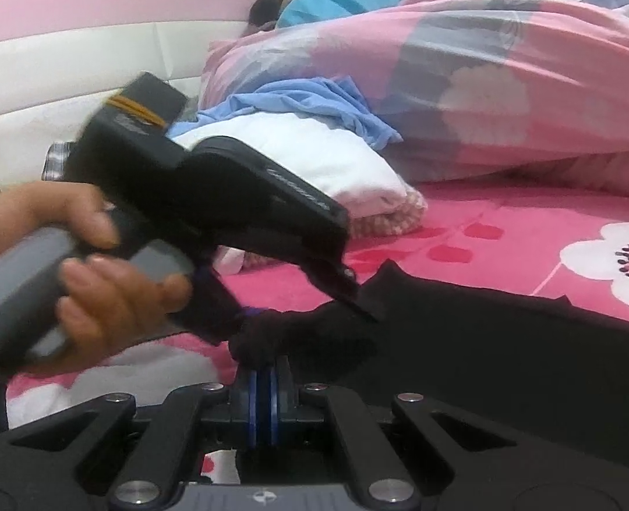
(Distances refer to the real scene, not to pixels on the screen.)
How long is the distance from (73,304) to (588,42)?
0.582 m

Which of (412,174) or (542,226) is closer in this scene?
(542,226)

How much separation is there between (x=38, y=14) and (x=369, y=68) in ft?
3.055

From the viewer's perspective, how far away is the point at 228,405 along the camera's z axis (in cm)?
9.4

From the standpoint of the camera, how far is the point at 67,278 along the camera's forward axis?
0.498 ft

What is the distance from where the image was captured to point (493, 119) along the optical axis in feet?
1.730

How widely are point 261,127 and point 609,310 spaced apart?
442 millimetres

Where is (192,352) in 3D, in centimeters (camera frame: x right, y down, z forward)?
(-8.4, 6.8, 29.1)

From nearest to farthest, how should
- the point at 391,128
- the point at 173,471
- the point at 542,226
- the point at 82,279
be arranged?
the point at 173,471, the point at 82,279, the point at 542,226, the point at 391,128

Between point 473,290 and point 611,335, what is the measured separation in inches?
4.84

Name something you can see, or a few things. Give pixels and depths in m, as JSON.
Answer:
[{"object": "black garment", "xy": [531, 364], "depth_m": 0.250}, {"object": "white folded cloth", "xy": [327, 172], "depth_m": 0.448}, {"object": "pink flowered bed", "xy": [560, 236], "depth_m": 0.457}]

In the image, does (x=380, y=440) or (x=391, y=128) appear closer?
(x=380, y=440)

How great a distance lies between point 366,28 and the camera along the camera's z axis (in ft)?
1.877

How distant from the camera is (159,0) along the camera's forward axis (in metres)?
1.137

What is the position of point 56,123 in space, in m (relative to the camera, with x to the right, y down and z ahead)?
(-0.634, -0.336, 0.912)

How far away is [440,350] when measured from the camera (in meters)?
0.276

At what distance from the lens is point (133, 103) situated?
19.1cm

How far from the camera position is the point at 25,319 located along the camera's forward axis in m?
0.134
